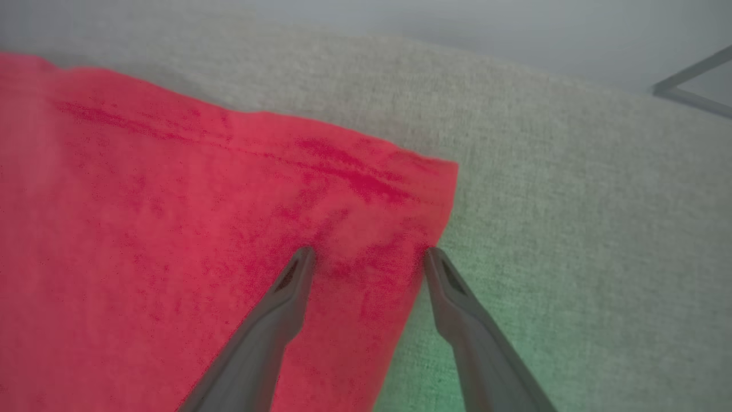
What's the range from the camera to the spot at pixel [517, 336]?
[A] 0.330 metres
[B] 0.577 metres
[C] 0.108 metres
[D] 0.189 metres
C
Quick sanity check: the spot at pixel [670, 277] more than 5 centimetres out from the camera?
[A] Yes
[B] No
A
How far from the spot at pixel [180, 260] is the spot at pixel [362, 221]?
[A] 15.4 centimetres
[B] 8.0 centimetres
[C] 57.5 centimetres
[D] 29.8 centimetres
B
